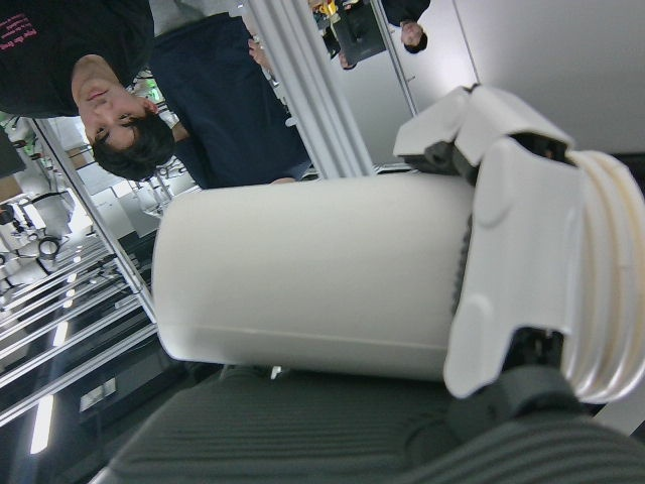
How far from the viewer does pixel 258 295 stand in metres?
0.117

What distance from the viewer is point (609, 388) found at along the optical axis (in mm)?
100

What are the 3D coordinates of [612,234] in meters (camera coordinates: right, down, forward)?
(0.057, -0.002, 0.092)

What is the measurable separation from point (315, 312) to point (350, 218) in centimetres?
2.4

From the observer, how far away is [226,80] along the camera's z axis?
149.7 centimetres

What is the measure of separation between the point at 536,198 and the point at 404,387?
5.8 cm

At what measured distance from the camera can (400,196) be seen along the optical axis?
0.111m

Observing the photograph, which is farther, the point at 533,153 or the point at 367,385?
the point at 367,385

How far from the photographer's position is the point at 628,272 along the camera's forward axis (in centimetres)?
9.3

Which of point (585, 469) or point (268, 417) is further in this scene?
point (268, 417)

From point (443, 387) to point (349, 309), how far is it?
0.098 ft

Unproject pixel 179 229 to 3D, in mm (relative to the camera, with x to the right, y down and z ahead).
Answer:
(-39, -4, 128)

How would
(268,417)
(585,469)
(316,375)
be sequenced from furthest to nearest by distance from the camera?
(316,375) → (268,417) → (585,469)

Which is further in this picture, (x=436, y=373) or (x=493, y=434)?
(x=436, y=373)

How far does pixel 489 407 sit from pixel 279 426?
0.138ft

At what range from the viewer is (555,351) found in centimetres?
8.3

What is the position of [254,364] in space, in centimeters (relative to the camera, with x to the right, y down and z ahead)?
(-1.9, 3.3, 12.9)

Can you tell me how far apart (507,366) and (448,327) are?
2.3 centimetres

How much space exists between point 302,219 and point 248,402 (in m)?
0.045

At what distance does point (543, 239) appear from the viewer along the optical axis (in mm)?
81

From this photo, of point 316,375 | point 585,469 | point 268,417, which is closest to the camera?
point 585,469

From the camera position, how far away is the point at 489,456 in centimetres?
7.6

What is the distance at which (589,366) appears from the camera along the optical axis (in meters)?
0.096
